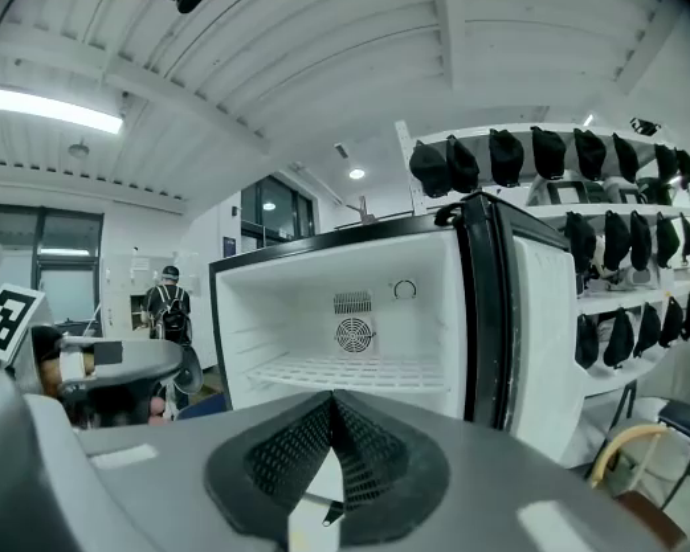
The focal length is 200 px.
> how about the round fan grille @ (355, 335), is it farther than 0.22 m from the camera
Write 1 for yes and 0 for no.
1
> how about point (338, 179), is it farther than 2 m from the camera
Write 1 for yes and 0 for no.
1
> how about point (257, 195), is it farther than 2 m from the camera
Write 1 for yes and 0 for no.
1
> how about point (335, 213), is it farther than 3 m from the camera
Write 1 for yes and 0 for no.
1
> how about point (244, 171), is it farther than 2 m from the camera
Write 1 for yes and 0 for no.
1
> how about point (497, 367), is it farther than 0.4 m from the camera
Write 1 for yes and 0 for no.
0
